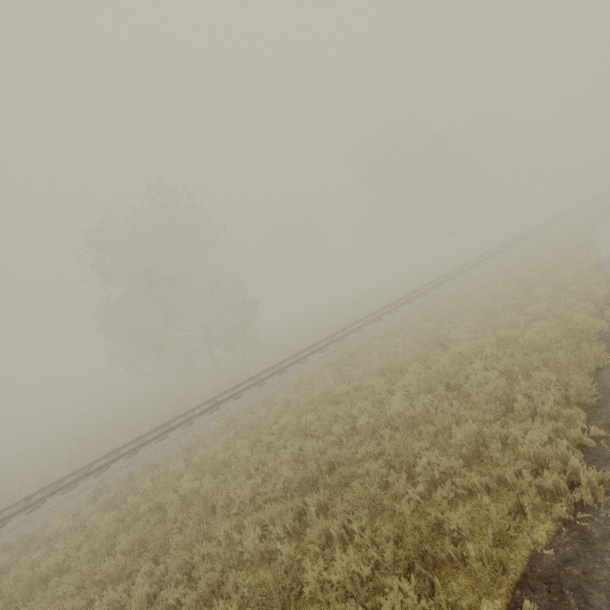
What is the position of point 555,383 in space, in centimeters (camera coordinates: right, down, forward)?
(519, 163, 633)

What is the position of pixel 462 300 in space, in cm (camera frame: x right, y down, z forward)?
(782, -21, 1512)

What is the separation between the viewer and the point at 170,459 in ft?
38.6

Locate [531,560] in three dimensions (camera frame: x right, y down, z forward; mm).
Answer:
(2864, 3238, 3859)

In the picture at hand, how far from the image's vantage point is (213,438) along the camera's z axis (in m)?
11.5

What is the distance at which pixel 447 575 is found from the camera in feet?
13.5

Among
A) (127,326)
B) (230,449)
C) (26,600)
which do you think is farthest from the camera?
(127,326)

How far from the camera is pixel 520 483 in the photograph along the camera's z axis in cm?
448

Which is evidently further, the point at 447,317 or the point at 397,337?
the point at 447,317

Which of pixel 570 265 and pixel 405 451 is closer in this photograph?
pixel 405 451

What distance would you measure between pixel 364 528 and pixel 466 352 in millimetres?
6261

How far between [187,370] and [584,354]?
32.2 metres

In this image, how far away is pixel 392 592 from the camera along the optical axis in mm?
3701

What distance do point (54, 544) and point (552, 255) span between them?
75.7 ft

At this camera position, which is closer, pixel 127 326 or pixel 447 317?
pixel 447 317

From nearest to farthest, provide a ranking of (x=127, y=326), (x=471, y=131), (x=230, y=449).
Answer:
(x=230, y=449)
(x=127, y=326)
(x=471, y=131)

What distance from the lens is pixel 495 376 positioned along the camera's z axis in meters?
7.32

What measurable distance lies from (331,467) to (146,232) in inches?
1043

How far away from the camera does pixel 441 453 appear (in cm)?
591

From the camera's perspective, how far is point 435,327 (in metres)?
13.3
